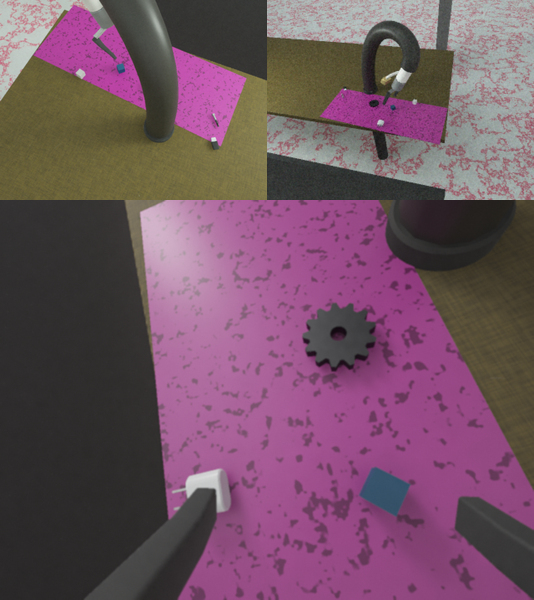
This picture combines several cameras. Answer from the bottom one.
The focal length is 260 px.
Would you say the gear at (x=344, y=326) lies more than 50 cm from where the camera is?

no

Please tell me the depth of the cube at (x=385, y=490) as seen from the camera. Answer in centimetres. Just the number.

16.4

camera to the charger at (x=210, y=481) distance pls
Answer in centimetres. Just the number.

19.6

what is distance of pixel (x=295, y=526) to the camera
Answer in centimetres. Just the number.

19.1

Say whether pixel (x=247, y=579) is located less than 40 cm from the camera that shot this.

yes

